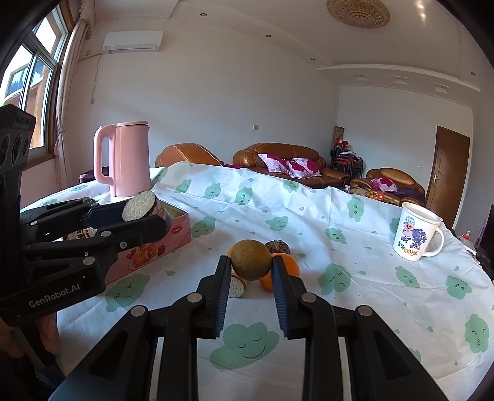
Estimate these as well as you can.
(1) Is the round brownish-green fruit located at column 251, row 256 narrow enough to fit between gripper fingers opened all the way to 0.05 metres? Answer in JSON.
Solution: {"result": true}
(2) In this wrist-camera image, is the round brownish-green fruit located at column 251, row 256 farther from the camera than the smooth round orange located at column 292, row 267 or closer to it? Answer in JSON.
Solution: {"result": "closer"}
